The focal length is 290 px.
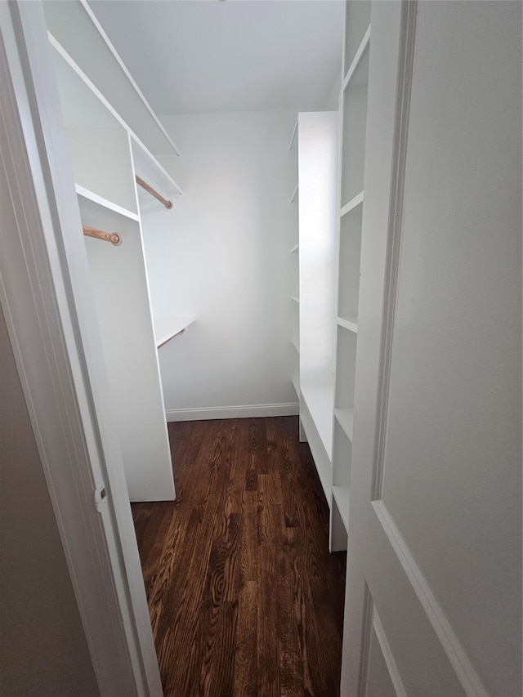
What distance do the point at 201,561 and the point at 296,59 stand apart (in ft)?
9.46

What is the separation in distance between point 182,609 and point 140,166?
7.65ft

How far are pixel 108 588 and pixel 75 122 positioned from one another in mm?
1775

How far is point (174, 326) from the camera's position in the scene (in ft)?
7.34

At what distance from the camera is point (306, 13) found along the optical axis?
4.67ft

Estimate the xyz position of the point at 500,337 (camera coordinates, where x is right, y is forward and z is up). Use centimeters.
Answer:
(24, 30, 1)

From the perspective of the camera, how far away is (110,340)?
162 cm

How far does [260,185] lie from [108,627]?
8.89ft

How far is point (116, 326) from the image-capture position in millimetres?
1611

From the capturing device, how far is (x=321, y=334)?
209 centimetres

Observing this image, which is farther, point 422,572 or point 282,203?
point 282,203

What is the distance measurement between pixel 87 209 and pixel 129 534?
1.29 m

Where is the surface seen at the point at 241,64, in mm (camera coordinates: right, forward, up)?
(-120, 1748, 1709)

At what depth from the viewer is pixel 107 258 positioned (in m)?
1.53

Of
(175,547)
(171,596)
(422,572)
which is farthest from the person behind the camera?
(175,547)

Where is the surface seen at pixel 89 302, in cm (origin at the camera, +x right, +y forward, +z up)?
(-39, 67, 10)

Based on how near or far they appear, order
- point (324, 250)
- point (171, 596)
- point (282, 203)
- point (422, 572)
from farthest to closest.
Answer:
point (282, 203) → point (324, 250) → point (171, 596) → point (422, 572)

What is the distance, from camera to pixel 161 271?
2574 mm

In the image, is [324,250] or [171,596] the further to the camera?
[324,250]

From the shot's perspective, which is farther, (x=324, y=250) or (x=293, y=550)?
(x=324, y=250)

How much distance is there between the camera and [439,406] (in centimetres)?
39

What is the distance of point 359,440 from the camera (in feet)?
2.25

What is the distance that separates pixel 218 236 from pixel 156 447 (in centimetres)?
177
